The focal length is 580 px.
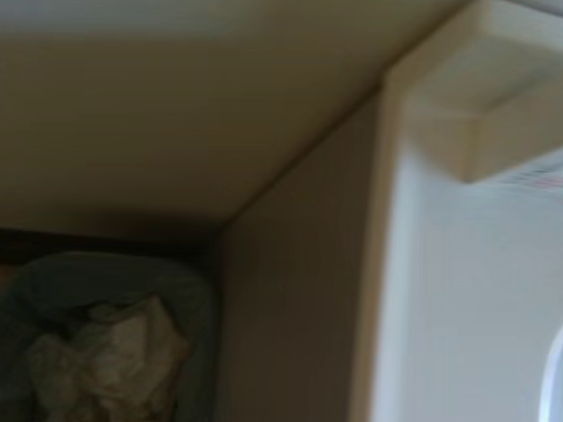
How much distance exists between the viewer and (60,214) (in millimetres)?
806

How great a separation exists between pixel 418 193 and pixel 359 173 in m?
0.053

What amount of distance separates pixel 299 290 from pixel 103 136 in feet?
0.691

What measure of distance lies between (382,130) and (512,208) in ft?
0.270

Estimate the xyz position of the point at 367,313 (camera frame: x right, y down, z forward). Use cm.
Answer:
(4.4, 5.3, 29.8)

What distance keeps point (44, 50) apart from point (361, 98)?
0.197 metres

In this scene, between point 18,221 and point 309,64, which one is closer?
point 309,64

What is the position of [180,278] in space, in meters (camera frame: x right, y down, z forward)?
(-0.127, 0.085, 0.721)

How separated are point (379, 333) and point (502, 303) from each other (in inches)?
2.88

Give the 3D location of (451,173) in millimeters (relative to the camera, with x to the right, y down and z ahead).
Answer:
(91, -20, 312)

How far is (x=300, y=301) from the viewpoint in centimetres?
42.8

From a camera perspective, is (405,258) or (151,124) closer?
(405,258)

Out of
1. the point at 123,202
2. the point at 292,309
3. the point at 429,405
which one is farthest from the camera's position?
the point at 123,202

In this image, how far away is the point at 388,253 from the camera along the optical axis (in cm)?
29.6

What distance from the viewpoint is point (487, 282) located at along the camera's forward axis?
0.308m

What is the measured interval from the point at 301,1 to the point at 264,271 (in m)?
0.309

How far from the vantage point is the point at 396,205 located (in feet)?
0.988

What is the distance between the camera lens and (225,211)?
70.9 centimetres

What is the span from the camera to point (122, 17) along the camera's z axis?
12.30 inches

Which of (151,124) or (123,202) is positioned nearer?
(151,124)

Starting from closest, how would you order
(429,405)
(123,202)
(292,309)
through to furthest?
(429,405) → (292,309) → (123,202)

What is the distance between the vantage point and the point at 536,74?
0.913ft

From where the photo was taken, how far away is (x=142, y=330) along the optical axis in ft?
2.828
